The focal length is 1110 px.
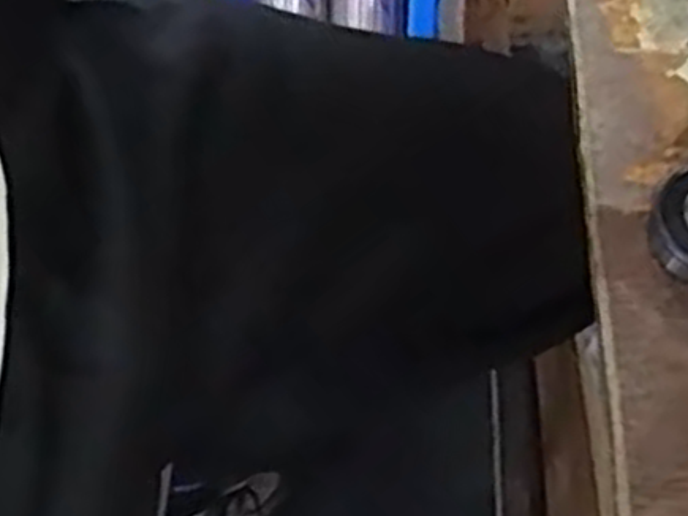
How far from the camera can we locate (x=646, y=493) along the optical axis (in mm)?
258

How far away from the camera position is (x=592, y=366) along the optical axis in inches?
11.08

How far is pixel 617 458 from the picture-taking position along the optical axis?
0.869 feet

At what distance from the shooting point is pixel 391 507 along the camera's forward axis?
1.010 m

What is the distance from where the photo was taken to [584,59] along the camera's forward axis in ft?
1.012

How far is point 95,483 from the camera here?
0.343 m

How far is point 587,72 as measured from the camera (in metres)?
0.307

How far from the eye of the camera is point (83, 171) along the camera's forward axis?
0.394 metres

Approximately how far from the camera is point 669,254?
0.916 ft
